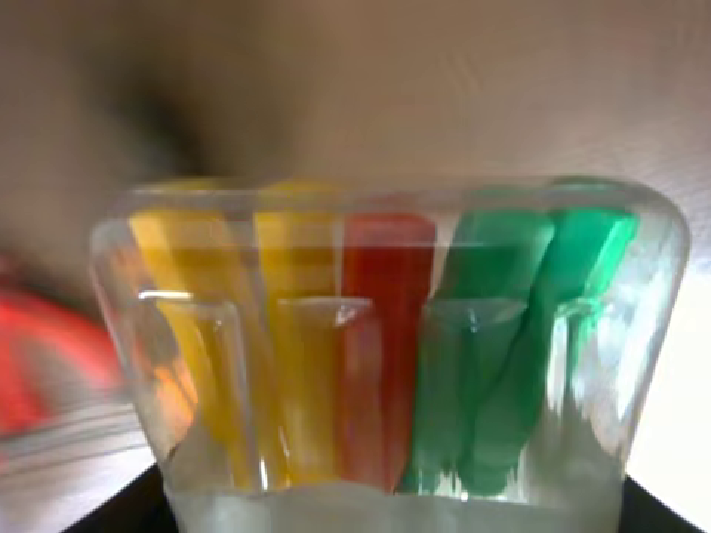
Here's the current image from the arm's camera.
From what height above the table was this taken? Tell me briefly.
The camera is 164 millimetres above the table.
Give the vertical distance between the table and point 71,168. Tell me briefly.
Point 71,168 is 0 millimetres above the table.
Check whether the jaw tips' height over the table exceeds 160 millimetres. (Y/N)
N
